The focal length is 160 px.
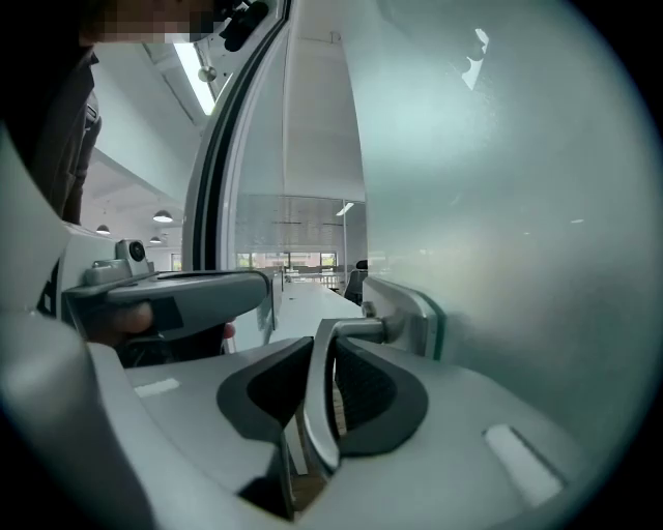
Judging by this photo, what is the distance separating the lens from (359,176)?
320.9cm

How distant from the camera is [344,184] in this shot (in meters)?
3.22

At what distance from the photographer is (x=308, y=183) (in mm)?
3133

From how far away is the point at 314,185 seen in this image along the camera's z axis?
10.371ft

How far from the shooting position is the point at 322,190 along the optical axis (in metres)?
3.21

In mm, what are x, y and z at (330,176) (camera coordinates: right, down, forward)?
(26, -1887, 3144)

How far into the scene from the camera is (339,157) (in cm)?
304.0

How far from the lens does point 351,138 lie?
2773 mm

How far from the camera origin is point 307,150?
2888 millimetres

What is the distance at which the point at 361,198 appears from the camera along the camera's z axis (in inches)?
129.95
